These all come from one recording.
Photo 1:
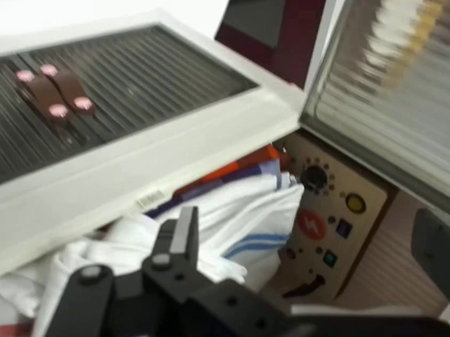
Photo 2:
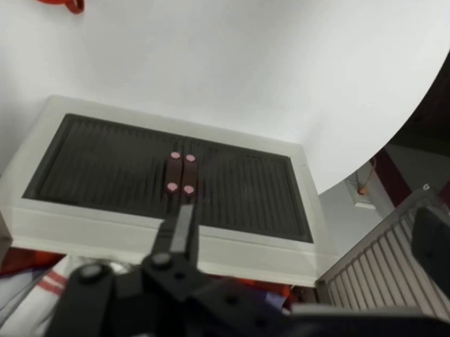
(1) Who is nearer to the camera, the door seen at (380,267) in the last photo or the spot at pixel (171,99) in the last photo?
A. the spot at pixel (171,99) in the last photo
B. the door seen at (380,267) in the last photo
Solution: B
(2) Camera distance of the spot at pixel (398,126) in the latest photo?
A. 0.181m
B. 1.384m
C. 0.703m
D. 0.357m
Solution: C
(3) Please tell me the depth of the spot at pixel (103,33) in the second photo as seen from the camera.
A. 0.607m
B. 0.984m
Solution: A
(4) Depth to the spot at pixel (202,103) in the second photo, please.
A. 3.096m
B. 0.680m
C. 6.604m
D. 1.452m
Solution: B
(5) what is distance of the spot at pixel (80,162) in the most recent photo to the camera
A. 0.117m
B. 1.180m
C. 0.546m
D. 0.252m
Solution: C
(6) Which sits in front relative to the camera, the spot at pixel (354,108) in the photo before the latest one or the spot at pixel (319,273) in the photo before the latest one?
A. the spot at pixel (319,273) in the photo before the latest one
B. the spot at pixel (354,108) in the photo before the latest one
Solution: B
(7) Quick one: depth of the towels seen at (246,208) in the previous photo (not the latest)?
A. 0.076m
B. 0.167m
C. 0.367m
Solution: C
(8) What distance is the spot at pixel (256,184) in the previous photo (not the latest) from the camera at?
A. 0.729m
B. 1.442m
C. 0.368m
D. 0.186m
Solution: C
